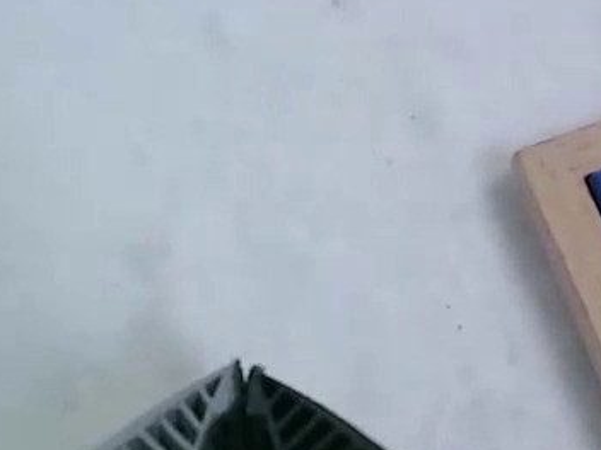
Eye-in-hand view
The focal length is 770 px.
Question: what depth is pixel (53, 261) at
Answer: 158 mm

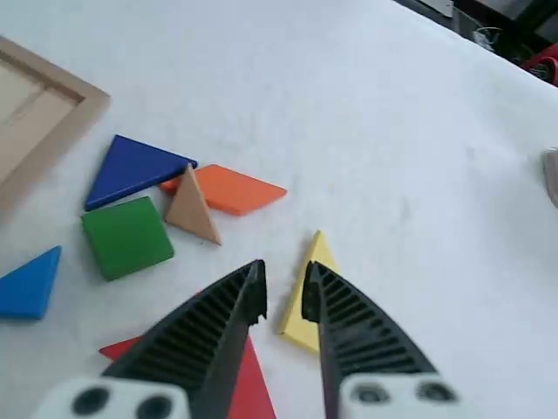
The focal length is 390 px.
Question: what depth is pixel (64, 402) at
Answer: 70 mm

